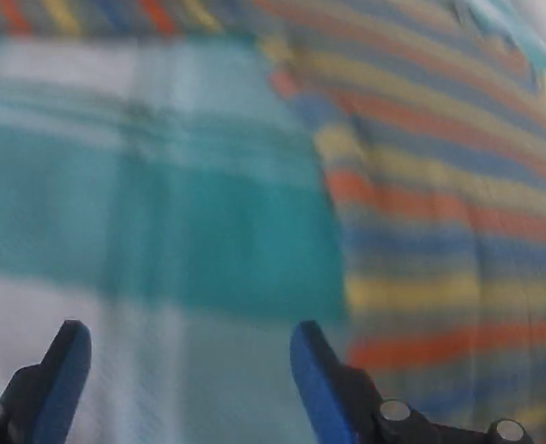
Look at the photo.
Straight-line distance, point (322, 109) to the striped sweater located at (462, 208): ten centimetres.
Measured from the camera, the striped sweater located at (462, 208) is twenty-three centimetres away.
Point (487, 416) sits sixteen centimetres from the camera.
